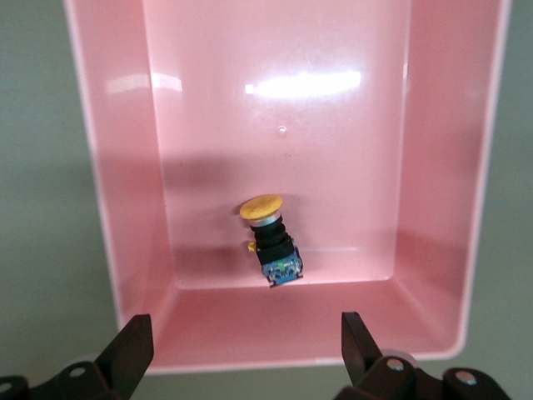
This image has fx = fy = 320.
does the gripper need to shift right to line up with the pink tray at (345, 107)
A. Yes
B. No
A
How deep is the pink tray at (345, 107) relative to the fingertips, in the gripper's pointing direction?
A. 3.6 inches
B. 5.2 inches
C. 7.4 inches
B
